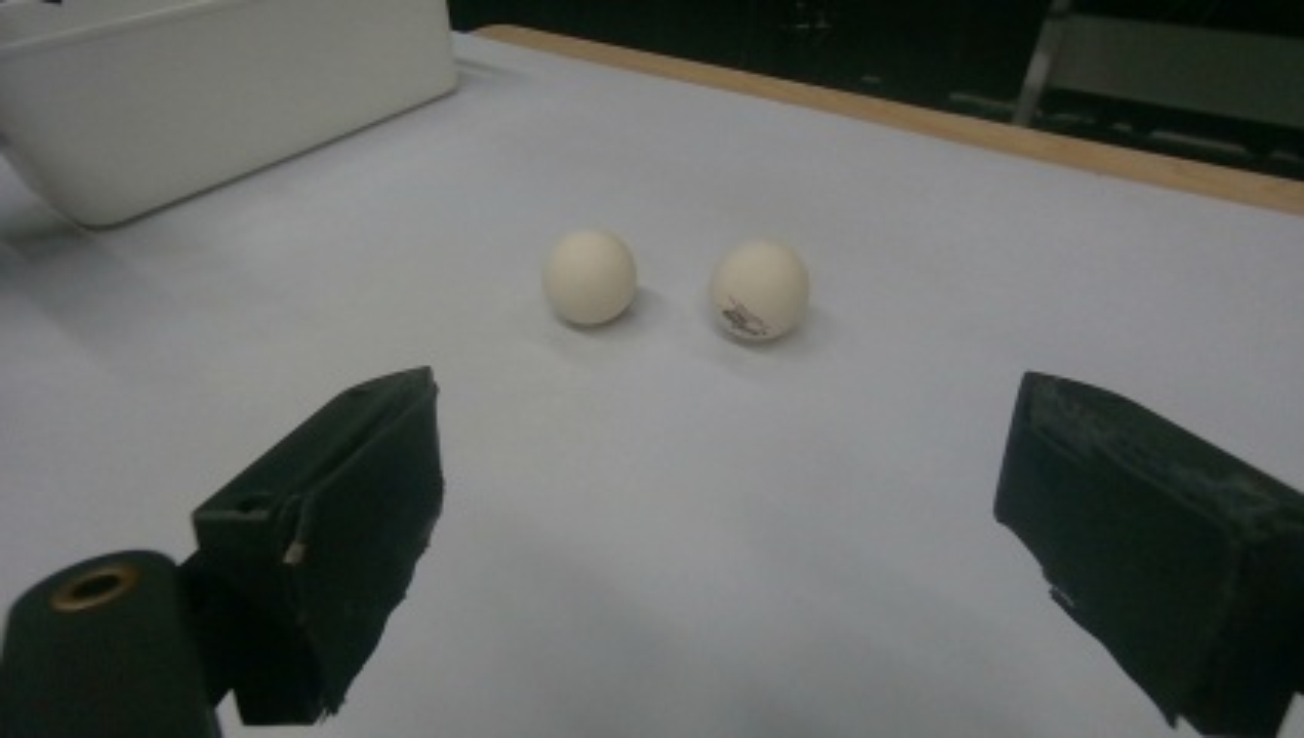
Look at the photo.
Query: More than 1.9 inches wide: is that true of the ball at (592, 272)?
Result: no
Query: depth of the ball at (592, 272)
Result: 10.4 inches
